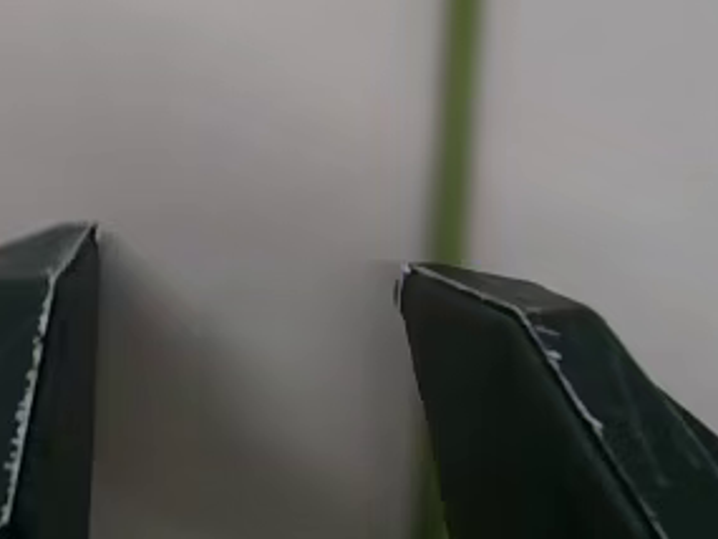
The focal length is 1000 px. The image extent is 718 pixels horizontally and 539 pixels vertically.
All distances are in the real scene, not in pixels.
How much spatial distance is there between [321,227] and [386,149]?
0.01 m

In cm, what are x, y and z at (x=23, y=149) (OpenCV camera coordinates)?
(-3.5, -1.3, 10.1)

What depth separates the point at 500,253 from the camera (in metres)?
0.11

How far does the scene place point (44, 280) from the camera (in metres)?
0.07

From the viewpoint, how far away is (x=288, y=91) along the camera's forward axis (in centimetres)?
11.0

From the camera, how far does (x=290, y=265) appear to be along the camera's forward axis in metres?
0.11

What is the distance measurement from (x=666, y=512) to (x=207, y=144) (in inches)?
2.37

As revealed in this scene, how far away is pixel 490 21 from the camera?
11.8 centimetres

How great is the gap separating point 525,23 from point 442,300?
4.4cm

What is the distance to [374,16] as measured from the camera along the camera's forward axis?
114mm

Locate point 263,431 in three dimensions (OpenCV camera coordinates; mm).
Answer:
(-10, 16, 101)

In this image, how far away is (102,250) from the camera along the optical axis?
3.96 inches

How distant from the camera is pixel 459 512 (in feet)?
0.28

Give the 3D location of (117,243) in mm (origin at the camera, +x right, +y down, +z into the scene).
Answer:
(-25, -3, 101)

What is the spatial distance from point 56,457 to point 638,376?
0.136 feet

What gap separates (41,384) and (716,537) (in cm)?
4.4

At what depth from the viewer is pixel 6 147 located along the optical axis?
0.10m

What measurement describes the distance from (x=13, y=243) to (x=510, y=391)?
0.161 ft
